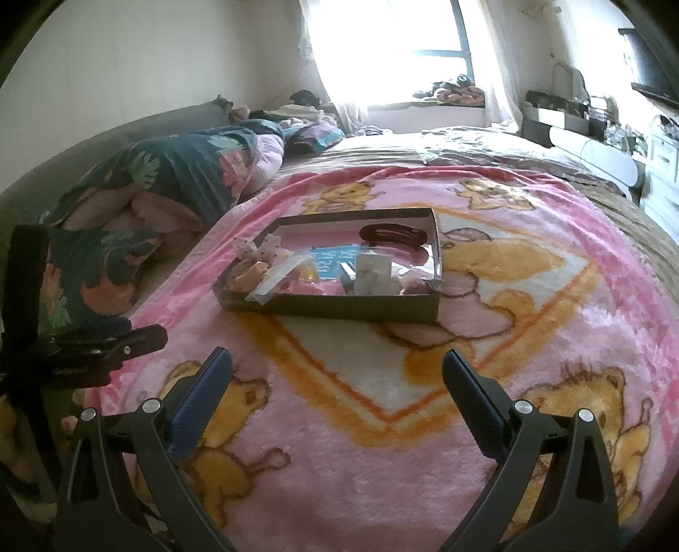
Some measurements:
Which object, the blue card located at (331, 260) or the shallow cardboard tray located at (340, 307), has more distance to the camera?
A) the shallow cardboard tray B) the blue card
B
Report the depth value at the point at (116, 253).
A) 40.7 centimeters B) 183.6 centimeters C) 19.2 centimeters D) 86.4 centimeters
A
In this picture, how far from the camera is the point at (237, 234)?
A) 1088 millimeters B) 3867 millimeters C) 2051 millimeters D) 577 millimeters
D
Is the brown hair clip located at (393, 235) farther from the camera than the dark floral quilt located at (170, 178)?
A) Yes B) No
B
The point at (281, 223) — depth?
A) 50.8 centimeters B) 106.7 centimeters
A
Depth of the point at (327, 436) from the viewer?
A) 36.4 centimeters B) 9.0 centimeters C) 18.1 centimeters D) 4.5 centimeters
C
